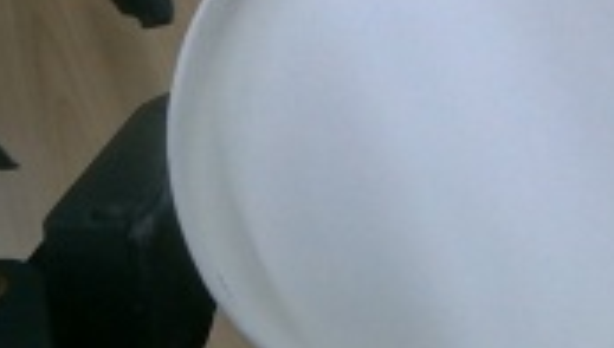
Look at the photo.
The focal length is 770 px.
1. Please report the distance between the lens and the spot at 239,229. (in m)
Approx. 0.078 m.
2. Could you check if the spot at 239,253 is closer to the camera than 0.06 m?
Nope.
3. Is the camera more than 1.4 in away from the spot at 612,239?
Yep.
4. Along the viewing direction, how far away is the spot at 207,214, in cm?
Approx. 7.7 cm.
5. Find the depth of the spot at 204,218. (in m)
Approx. 0.076 m.
